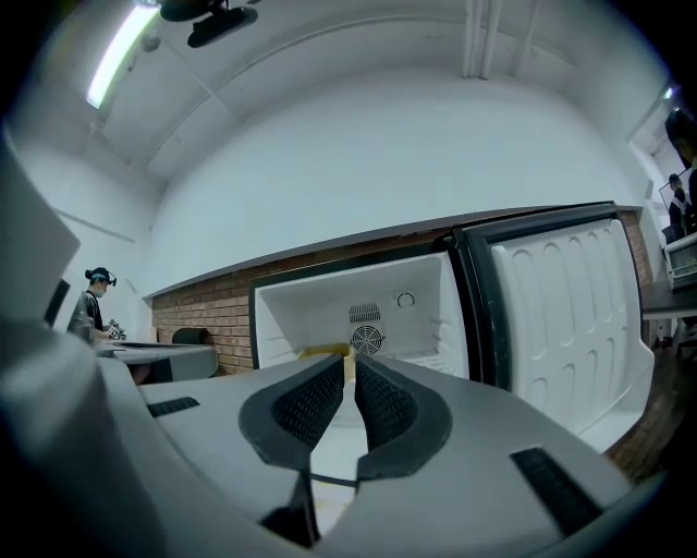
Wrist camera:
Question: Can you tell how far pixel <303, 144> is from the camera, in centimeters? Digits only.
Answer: 83

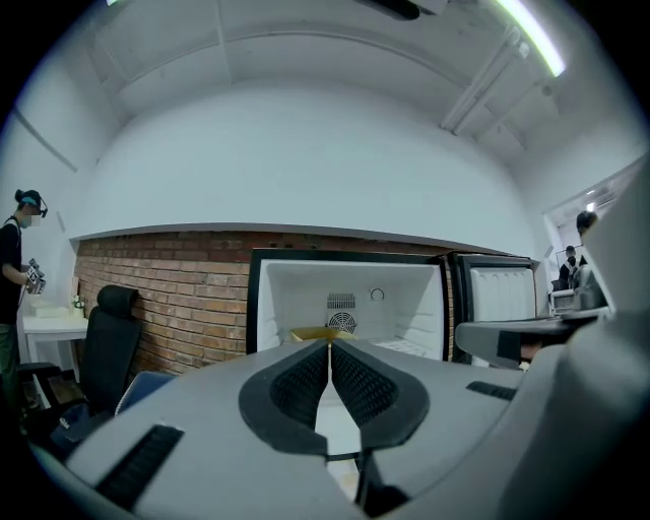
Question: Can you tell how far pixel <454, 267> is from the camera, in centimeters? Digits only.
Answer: 27

